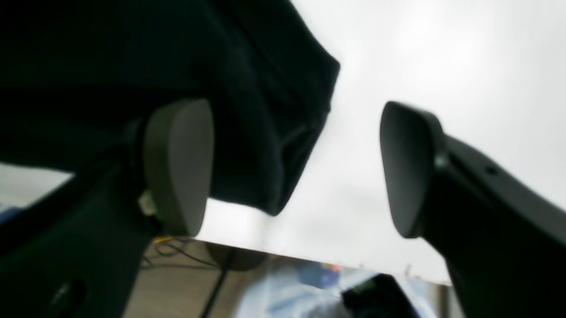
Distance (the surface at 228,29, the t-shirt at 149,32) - 1.5 inches.
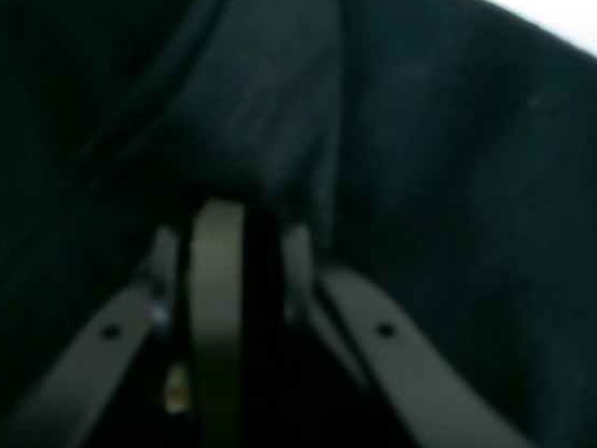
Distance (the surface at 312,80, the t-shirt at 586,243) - 2.6 inches.
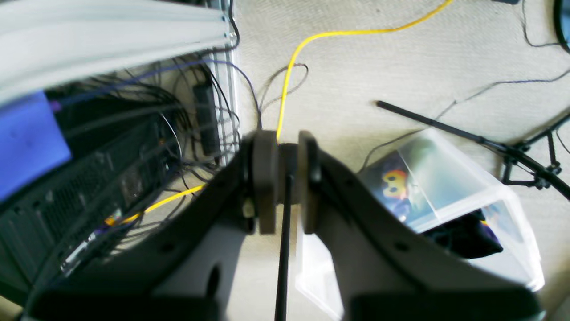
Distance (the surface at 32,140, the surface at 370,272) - 7.1 inches.
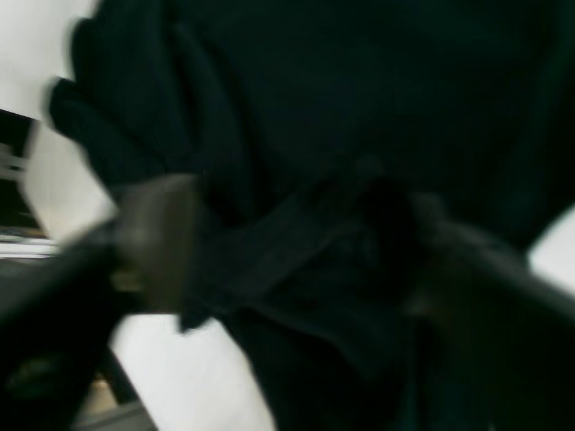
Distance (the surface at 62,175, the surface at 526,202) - 24.6 inches.
